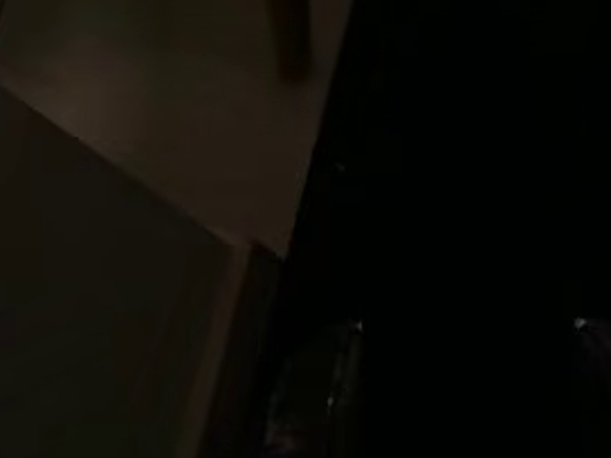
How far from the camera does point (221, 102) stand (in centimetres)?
86.5

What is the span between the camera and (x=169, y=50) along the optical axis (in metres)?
0.891

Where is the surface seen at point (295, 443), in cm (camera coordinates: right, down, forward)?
(-0.1, 1.9, 8.0)

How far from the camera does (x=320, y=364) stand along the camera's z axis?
9.2 cm

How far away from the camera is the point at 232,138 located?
0.855 metres

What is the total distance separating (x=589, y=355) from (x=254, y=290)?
2.129 feet

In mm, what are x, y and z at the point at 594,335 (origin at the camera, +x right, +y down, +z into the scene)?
(32, 12, 97)

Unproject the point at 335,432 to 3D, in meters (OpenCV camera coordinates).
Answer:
(0.003, 0.019, 0.082)

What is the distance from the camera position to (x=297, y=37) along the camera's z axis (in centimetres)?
81.6

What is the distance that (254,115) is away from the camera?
33.64 inches

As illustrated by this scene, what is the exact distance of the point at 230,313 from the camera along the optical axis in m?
0.733

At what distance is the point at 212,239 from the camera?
0.743m

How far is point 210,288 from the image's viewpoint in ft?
2.472
